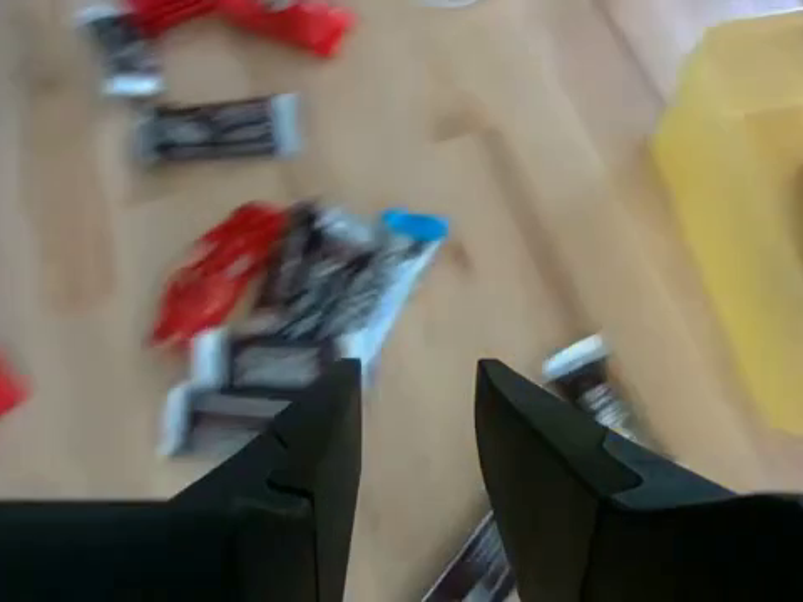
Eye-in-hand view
How far are you from the yellow bin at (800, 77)? Measure from the fingertips. Answer: 11.8 in
